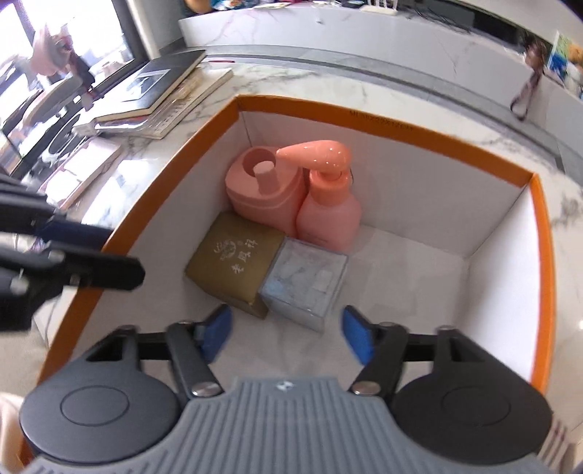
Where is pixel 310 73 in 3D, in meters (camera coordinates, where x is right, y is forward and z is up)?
(0.041, 0.408, 0.301)

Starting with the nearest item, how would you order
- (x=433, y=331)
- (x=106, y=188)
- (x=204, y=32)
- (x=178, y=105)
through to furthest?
1. (x=433, y=331)
2. (x=106, y=188)
3. (x=178, y=105)
4. (x=204, y=32)

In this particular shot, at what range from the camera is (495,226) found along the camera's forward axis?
0.160m

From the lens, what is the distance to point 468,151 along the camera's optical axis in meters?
0.129

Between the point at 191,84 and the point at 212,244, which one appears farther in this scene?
the point at 191,84

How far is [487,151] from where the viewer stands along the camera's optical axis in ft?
0.400

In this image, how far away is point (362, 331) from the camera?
0.096 metres

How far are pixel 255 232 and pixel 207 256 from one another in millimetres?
38

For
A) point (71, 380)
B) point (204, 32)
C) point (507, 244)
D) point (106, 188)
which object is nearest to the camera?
point (71, 380)

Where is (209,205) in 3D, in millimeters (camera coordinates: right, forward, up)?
(-56, 190, 29)

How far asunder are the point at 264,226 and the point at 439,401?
0.540ft

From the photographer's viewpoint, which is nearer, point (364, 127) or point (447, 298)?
point (364, 127)

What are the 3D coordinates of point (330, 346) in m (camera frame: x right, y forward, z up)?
(0.032, 0.190, -0.074)

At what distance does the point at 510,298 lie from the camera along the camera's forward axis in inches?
4.58

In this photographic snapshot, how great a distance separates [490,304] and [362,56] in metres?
1.633

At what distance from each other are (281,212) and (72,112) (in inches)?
82.53

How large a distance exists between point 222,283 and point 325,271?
0.068m

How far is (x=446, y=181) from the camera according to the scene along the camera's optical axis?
155 mm

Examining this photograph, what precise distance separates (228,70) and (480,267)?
1.628 feet

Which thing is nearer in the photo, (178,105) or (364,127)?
(364,127)

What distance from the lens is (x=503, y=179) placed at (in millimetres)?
127

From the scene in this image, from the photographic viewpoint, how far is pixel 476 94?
102.6cm

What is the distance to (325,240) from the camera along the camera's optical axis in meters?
0.197
